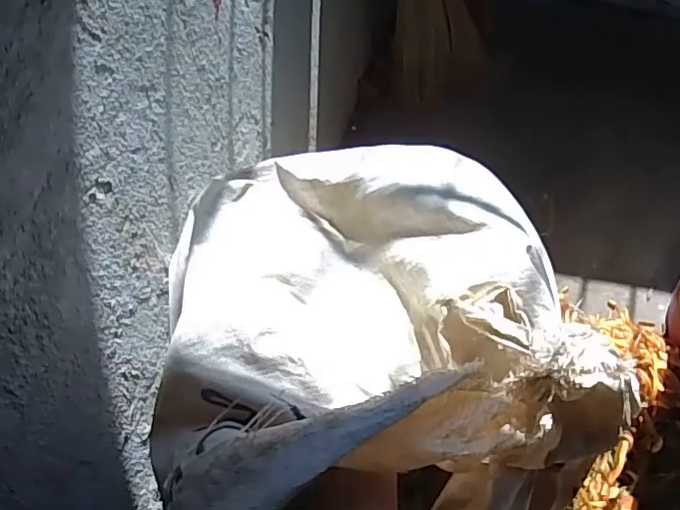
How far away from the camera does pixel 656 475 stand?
0.830m

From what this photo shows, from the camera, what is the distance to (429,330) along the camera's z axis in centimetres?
55.4

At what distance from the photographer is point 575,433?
1.762 ft

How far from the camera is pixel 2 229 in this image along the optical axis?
405 mm

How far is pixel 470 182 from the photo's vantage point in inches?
23.16

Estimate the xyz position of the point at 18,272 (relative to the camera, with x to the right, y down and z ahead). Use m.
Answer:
(-0.247, 0.001, 0.426)

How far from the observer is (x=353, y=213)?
625 millimetres

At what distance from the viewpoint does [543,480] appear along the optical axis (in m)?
0.586

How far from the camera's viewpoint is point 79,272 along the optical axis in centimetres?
50.5

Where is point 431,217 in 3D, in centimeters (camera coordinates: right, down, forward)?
(8.6, -3.6, 58.1)

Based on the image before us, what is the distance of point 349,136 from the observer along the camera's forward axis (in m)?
1.399

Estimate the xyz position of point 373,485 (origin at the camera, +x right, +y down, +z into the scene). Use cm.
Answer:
(2.5, 18.6, 47.3)
